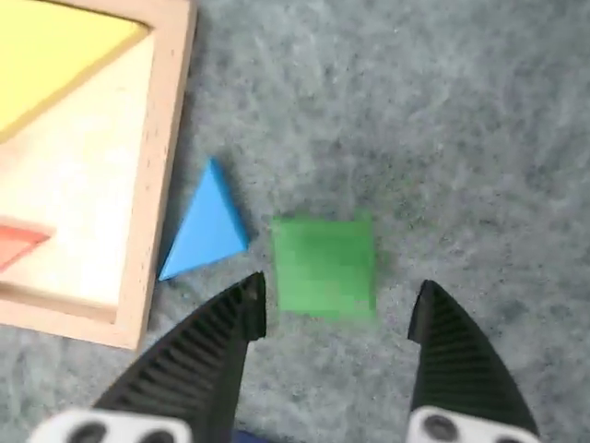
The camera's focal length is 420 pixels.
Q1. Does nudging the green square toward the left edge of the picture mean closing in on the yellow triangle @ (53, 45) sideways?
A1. Yes

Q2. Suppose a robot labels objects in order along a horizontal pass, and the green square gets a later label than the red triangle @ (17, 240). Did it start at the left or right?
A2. Left

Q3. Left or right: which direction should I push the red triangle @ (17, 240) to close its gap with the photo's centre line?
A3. Right

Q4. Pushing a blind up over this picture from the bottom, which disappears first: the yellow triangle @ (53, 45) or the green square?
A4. The green square

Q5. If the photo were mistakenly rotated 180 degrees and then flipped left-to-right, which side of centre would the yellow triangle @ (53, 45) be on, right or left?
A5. Left

